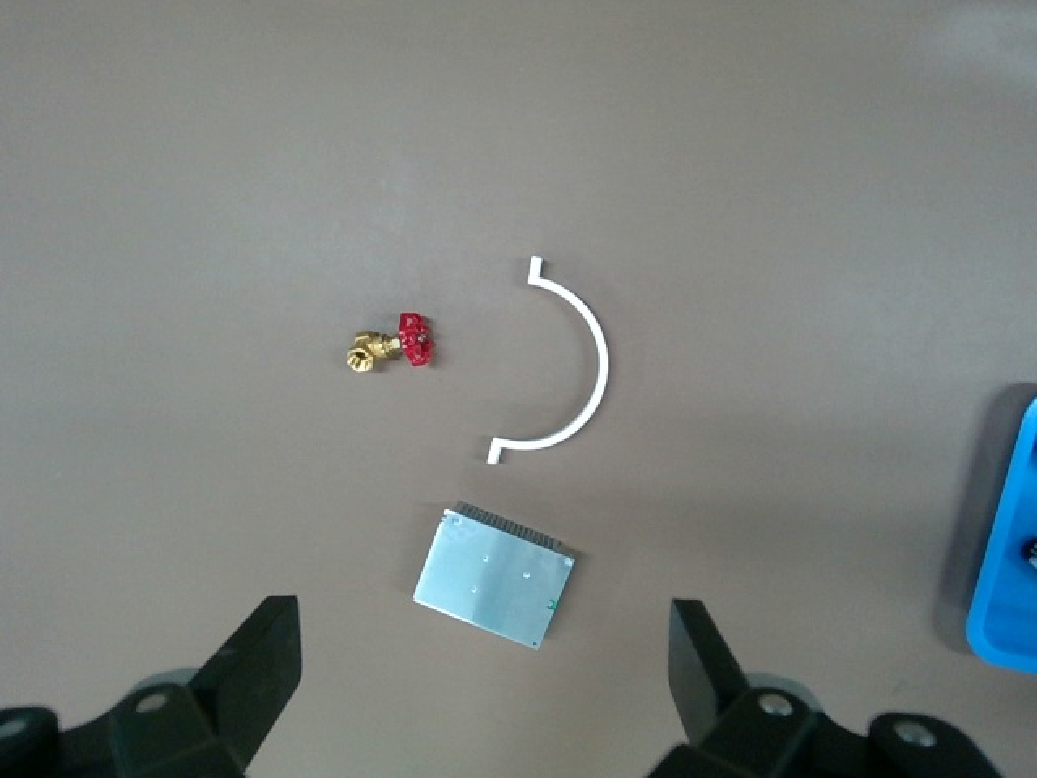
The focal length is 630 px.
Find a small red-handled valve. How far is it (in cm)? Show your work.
Location: (373, 347)
Opposite edges: (353, 346), (431, 337)
Span in the image = √((431 - 353)² + (346 - 337)²) = 79 px
Real span ≈ 7.4 cm
Distance from the camera = focal length · real span / span in the image = 630 · 7.4 / 79 = 59.0 cm
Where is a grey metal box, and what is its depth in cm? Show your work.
Location: (495, 574)
Opposite edges: (431, 548), (557, 599)
Span in the image = √((557 - 431)² + (599 - 548)²) = 136 px
Real span ≈ 12.8 cm
Distance from the camera = focal length · real span / span in the image = 630 · 12.8 / 136 = 59.3 cm
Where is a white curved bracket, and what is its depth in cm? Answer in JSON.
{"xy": [498, 444], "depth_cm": 59.1}
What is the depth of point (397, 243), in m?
0.600
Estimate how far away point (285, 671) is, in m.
0.143
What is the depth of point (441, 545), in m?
0.591
